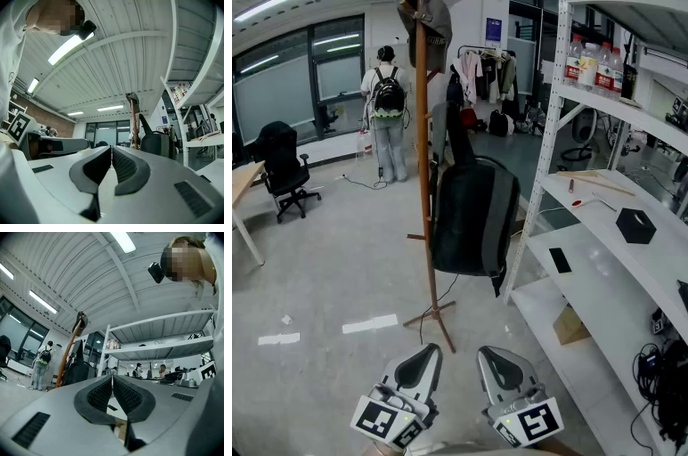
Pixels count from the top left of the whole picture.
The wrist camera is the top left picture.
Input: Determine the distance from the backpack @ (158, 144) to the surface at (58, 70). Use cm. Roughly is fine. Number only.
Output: 248
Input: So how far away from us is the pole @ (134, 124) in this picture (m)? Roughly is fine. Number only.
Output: 0.66
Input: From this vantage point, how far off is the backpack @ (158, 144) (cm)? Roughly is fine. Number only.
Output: 43
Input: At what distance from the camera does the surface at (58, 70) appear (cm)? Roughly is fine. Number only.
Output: 133
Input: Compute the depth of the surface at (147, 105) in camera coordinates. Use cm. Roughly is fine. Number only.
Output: 331
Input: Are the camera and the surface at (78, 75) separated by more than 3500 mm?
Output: No
